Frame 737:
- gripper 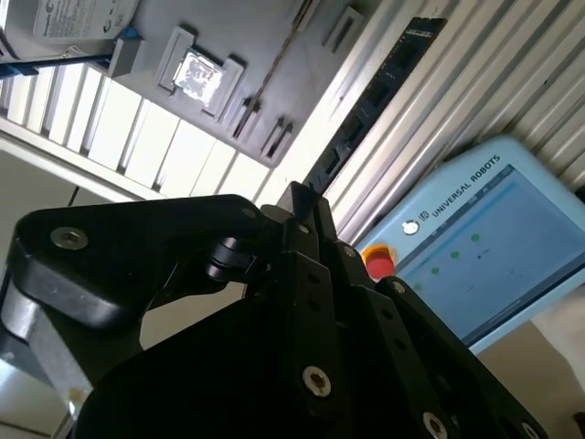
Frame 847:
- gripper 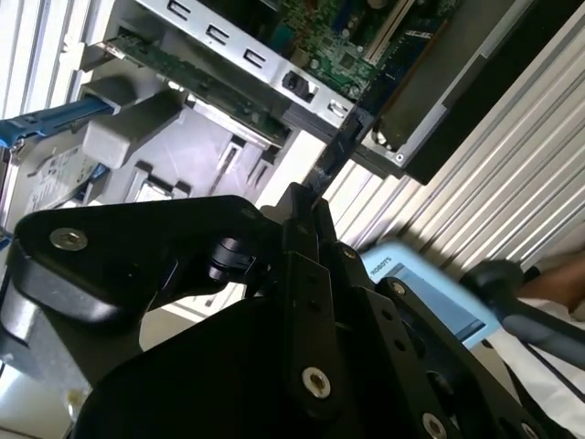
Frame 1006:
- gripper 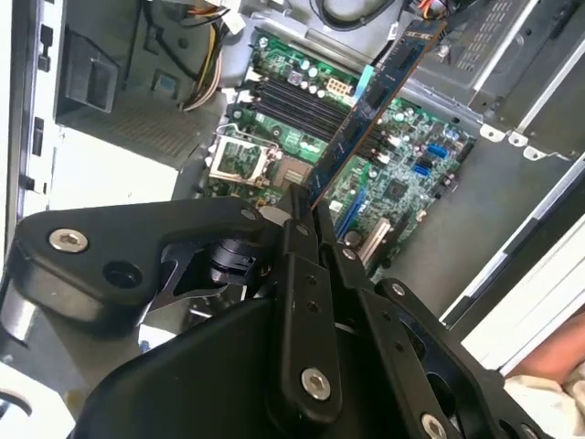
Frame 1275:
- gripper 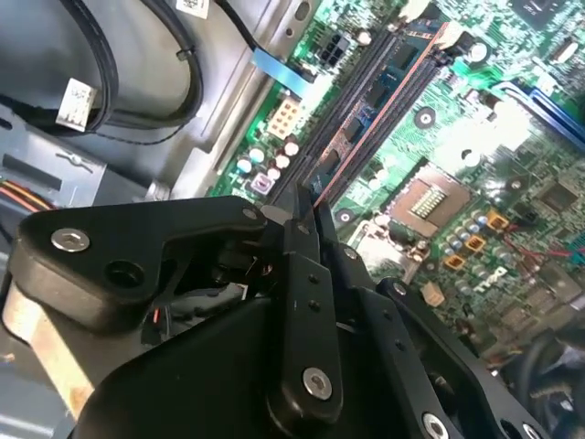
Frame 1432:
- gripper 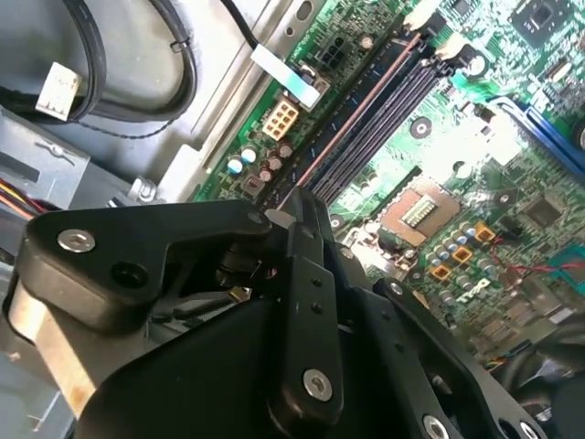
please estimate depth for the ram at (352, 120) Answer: 16.1cm.
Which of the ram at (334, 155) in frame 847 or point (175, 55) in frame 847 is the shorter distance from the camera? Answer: The ram at (334, 155) in frame 847.
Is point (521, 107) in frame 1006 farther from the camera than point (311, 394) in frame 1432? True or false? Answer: True.
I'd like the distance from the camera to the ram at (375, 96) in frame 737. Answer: 14.3cm.
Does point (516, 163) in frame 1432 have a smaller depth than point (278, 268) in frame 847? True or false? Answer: False.
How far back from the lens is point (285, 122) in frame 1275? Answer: 19.0cm.
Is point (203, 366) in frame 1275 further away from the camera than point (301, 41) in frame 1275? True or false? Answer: False.
